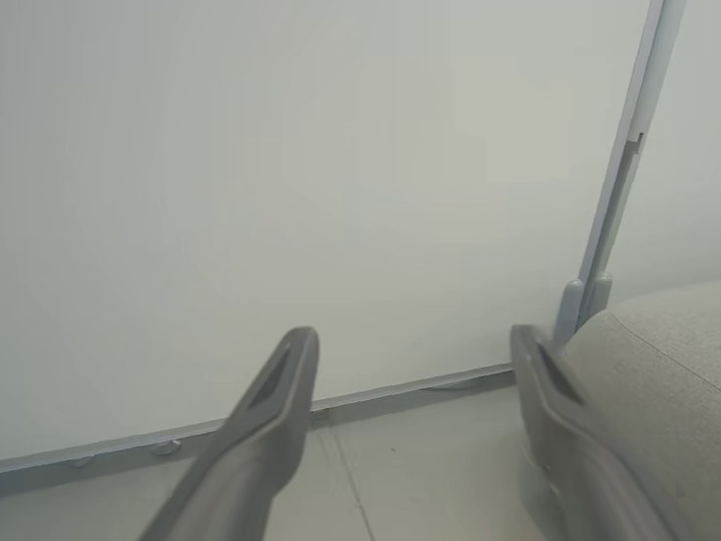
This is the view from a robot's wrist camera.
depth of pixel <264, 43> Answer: 55.5 centimeters.
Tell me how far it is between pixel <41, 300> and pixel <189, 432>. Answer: 27.2 centimeters.
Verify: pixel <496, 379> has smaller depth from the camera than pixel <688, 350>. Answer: No.
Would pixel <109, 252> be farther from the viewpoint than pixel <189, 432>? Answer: No.
